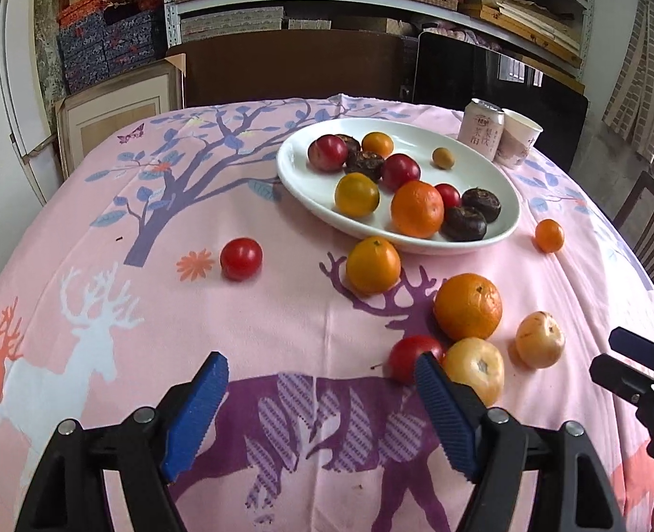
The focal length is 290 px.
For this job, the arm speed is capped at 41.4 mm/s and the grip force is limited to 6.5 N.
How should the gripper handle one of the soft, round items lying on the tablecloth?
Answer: It should close slowly around the item's middle and apply only light force to avoid bruising it.
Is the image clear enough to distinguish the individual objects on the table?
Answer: Yes, the scene is evenly lit and the objects on the table are reasonably sharp.
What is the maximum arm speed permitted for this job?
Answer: The maximum permitted arm speed is 41.4 mm/s.
What's the range from the camera to the red tomato located at 408,356? Measure in cm.
Answer: 15.0
how far past the spot at pixel 244,495 is the spot at pixel 367,146, depth-wise
Measure in cm.
Answer: 20.4
what depth is the pale yellow fruit located at 477,365 at
Measure in cm.
Answer: 13.8
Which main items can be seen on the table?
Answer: Oval plate, assorted fruit, can, cup, patterned tablecloth
